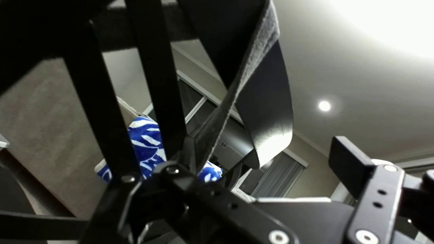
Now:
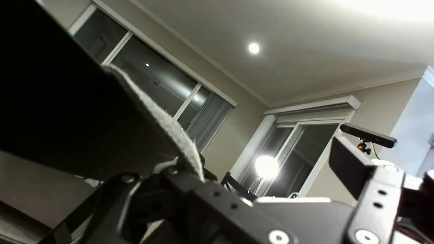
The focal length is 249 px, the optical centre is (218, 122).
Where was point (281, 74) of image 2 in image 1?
[357, 132]
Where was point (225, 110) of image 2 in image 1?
[295, 172]
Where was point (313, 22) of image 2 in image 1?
[389, 76]
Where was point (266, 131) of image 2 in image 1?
[344, 195]
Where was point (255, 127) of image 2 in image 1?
[330, 191]
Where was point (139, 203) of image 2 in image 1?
on the gripper
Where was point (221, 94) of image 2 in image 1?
[290, 153]
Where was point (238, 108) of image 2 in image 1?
[309, 168]
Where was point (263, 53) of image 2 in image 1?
[336, 110]
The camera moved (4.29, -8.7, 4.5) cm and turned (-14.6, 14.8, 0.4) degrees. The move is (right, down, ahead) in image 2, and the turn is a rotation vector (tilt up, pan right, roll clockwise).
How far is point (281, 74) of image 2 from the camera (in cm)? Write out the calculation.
Same point in image 1: (357, 132)
Lens distortion: small
Corrected for the turn = (357, 132) rotated by (14.6, -14.8, -0.4) degrees = (283, 69)
Shift in y = 69 - 74 = -5 px, too small to triangulate
Estimated depth ≈ 368.9 cm
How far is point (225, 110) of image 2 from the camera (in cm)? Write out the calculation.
Same point in image 1: (295, 172)
Lens distortion: small
Corrected for the turn = (295, 172) rotated by (14.6, -14.8, -0.4) degrees = (227, 106)
Shift in y = 106 - 110 = -4 px, too small to triangulate
Estimated depth ≈ 469.4 cm
